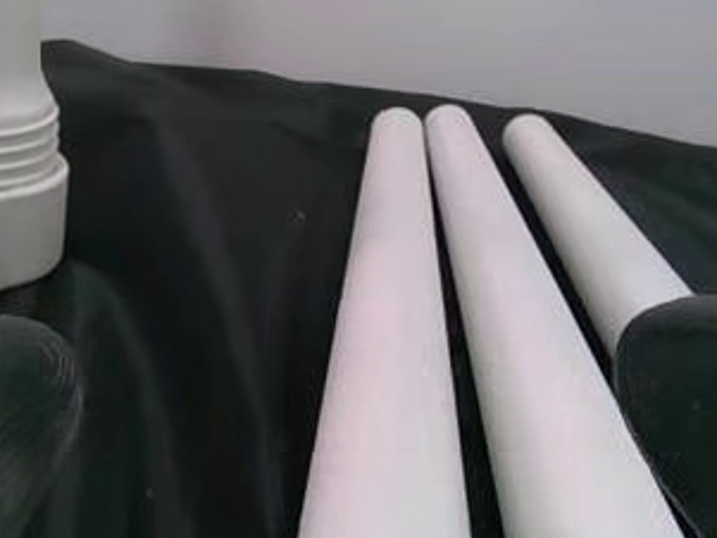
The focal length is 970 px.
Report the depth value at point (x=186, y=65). Approx. 19.5 in
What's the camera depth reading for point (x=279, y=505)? Approx. 8.7 in
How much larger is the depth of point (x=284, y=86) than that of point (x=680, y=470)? Approx. 16.0 in
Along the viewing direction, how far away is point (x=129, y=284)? Approx. 12.3 in
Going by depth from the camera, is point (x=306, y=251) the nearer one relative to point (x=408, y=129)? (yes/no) Yes
